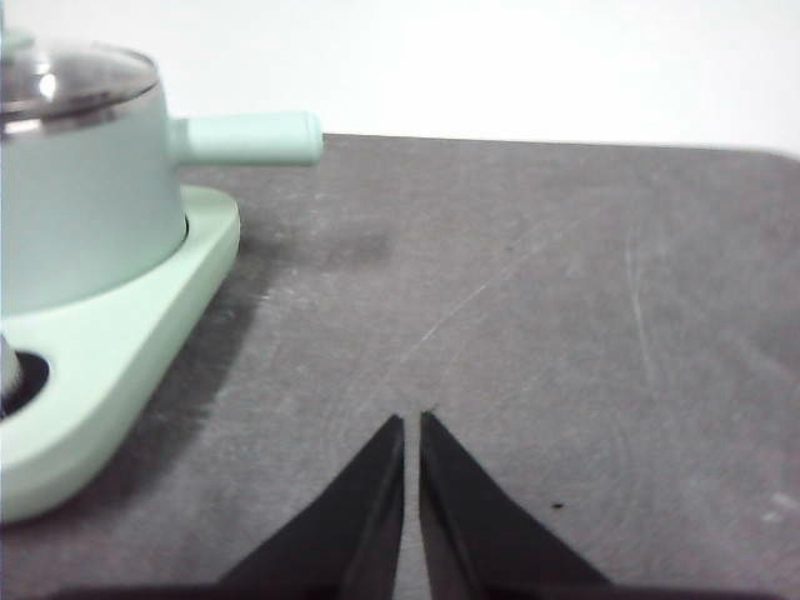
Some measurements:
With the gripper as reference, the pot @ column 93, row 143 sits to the left.
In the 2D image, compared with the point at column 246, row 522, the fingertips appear higher.
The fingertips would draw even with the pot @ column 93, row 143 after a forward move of 16 cm.
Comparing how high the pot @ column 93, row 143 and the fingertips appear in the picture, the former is higher.
